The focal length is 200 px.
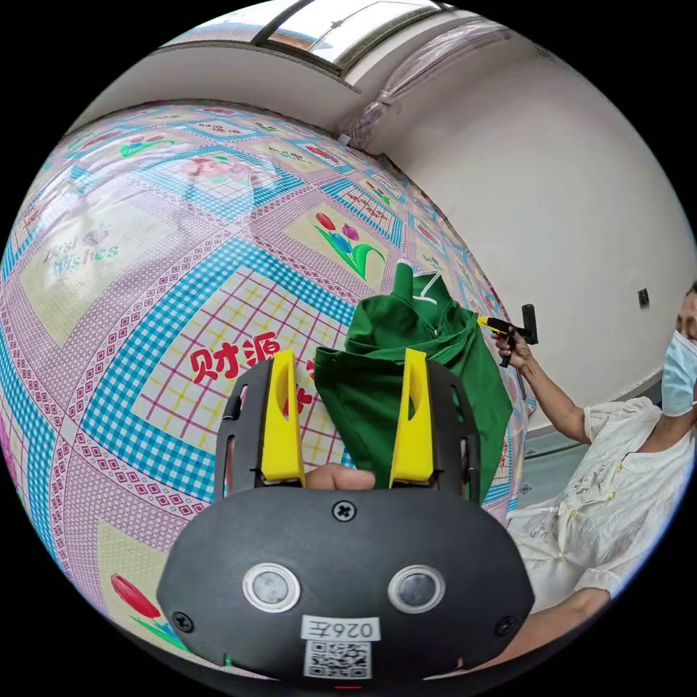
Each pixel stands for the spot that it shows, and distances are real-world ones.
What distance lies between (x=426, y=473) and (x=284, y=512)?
0.160 ft

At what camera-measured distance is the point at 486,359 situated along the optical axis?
562 millimetres

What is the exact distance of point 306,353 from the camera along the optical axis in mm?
226

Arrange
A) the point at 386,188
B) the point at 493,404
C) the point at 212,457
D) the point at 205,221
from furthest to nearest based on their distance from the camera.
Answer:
the point at 386,188, the point at 493,404, the point at 205,221, the point at 212,457

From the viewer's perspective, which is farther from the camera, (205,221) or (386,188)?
(386,188)

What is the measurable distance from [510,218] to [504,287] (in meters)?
0.462

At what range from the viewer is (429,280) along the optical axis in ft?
1.540

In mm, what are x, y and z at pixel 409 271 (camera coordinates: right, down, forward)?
(108, -158, 366)

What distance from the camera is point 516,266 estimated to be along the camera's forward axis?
3.211 feet

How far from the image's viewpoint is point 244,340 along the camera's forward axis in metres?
0.189

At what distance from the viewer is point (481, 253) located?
3.640 ft

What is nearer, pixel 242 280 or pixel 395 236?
pixel 242 280

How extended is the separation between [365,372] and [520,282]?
1.398 meters

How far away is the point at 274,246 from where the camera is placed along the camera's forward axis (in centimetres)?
25.7

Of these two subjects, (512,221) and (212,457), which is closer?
(212,457)

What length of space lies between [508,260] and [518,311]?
0.336 m

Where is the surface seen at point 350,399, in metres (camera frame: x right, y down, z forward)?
(-0.003, 0.047, 0.211)

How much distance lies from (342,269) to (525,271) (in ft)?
4.341

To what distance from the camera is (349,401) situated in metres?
0.212

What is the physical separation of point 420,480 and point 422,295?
0.445 metres

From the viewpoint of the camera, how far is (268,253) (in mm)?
245

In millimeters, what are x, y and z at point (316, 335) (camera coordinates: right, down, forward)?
(-44, -22, 244)

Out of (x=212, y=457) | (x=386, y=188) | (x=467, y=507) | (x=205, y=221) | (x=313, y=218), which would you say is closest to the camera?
(x=467, y=507)
